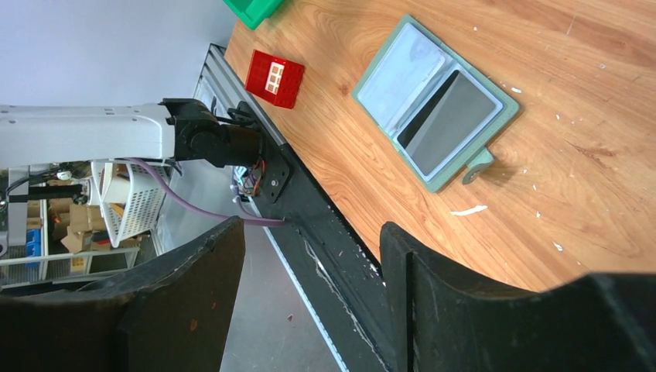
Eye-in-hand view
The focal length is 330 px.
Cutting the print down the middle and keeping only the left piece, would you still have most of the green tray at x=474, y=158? no
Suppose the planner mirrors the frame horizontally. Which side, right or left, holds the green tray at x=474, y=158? left
